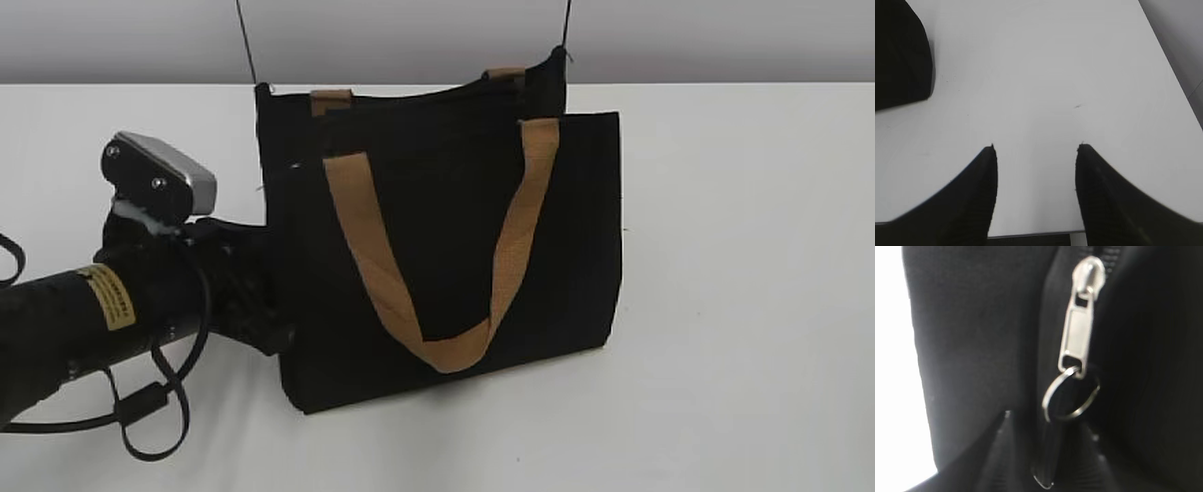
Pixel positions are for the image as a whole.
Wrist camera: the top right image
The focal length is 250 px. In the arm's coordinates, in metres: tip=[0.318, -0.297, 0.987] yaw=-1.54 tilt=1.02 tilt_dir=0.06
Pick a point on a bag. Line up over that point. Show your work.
Bag: at (901, 56)
Going straight down, the gripper lands at: (1042, 234)
Offset right in the picture ≈ -0.179 m
Offset up in the picture ≈ 0.206 m
Picture right, in the arm's axes = (cos(yaw), sin(yaw)) = (cos(-1.54), sin(-1.54)) = (0.031, -1.000)
Picture up, in the arm's axes = (-sin(yaw), cos(yaw)) = (1.000, 0.031)
Move = offset right * picture right + offset up * picture up = -0.179 * (0.031, -1.000) + 0.206 * (1.000, 0.031) = (0.200, 0.185) m
Goal = tip + move = (0.318, -0.297) + (0.200, 0.185) = (0.518, -0.112) m
Length of the move = sqrt(0.200^2 + 0.185^2) = 0.272 m
Lined up before moving (within 0.02 m)? 0.272 >= 0.02, so no
